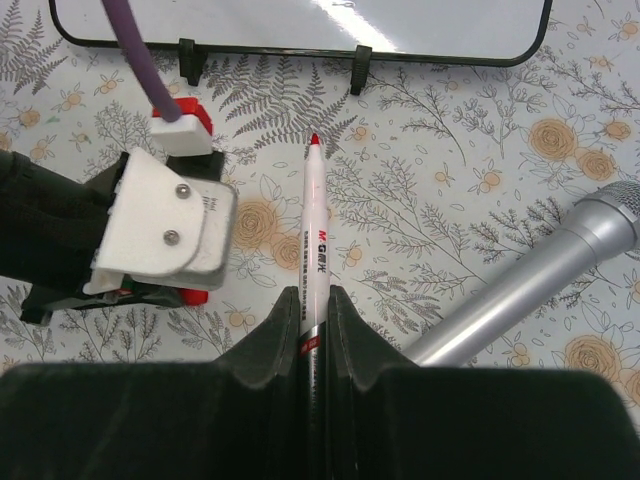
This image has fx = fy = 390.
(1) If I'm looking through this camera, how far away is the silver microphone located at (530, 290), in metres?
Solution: roughly 0.269 m
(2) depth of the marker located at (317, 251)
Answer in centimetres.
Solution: roughly 13.0 cm
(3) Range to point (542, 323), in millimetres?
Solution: roughly 295 mm
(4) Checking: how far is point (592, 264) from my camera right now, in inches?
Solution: roughly 10.8 in
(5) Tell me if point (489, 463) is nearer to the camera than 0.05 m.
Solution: yes
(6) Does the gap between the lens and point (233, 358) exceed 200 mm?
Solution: no
